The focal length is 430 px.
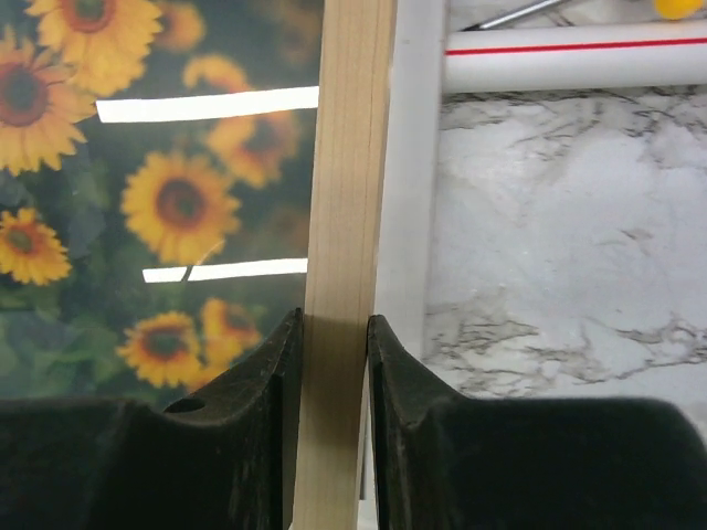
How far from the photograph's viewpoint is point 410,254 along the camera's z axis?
216mm

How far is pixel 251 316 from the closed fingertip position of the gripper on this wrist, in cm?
8.1

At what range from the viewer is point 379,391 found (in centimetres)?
10.2

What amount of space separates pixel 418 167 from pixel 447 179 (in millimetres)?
22

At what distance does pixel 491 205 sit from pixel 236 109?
0.13 metres

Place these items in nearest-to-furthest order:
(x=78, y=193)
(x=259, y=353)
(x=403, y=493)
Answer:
(x=403, y=493)
(x=259, y=353)
(x=78, y=193)

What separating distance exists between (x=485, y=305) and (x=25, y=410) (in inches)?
8.22

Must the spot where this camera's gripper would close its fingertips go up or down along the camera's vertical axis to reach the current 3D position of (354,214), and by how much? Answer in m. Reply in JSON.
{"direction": "up", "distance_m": 0.036}

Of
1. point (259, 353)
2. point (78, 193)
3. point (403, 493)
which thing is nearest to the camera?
point (403, 493)

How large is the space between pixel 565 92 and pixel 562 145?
2.5 cm

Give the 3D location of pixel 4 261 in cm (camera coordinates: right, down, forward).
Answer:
(-18.4, -0.4, 22.3)

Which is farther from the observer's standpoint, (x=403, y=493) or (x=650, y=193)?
(x=650, y=193)

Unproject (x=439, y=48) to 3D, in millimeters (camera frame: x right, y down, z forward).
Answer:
(35, -93, 182)

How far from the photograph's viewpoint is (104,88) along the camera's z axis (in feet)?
0.65

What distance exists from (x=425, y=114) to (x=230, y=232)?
10.6 cm

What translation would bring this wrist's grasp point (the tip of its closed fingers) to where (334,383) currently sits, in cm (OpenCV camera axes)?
(-0.2, 1.9, -0.5)

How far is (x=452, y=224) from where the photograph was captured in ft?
0.72

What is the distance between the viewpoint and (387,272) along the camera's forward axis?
0.22 metres

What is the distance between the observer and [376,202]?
0.449 ft

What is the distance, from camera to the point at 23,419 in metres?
0.03

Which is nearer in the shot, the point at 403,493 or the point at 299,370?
the point at 403,493

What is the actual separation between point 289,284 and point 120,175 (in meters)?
0.10

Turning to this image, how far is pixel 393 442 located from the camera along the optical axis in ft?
0.23

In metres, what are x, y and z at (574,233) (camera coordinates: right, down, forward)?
(0.108, -0.017, 0.212)

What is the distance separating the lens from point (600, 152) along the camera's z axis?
20.6 centimetres

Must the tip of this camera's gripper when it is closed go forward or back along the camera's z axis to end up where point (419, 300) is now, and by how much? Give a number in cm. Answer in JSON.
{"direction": "forward", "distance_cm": 7.2}

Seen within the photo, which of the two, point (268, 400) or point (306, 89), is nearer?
point (268, 400)
